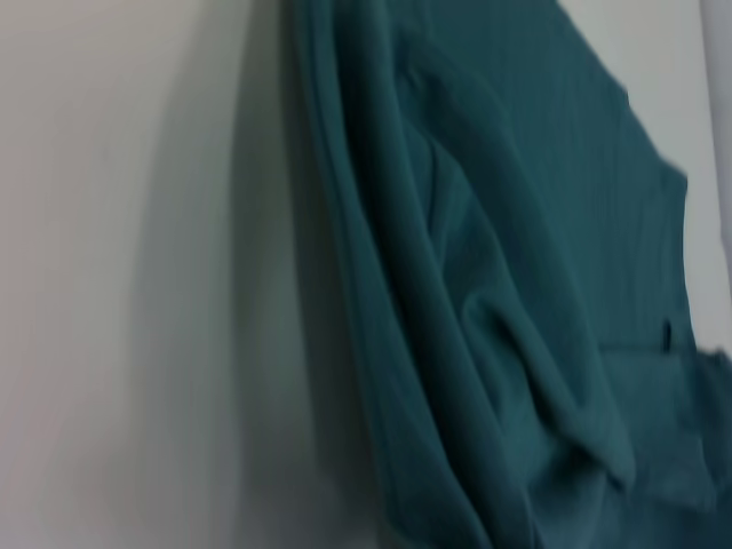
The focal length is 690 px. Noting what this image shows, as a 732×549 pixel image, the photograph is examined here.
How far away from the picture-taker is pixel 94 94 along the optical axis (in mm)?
181

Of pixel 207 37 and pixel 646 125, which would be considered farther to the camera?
pixel 646 125

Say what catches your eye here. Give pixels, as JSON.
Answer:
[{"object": "shirt", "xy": [480, 297]}]

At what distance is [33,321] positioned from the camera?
160mm

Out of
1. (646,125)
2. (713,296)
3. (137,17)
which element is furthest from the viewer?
(713,296)

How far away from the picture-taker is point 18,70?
16.5cm

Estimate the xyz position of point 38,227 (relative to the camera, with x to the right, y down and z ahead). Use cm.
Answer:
(-7.5, -1.2, 16.4)

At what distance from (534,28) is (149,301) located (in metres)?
0.35

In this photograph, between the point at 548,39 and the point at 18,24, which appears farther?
the point at 548,39

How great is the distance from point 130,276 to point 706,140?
84.3 centimetres

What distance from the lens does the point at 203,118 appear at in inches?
8.23

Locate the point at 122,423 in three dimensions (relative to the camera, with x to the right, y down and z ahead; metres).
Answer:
(-0.058, 0.036, 0.173)

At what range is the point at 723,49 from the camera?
3.000ft

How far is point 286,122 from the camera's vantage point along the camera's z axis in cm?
23.8

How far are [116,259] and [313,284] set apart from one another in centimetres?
7.5

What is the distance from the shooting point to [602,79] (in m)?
0.53

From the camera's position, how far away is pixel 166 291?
189mm
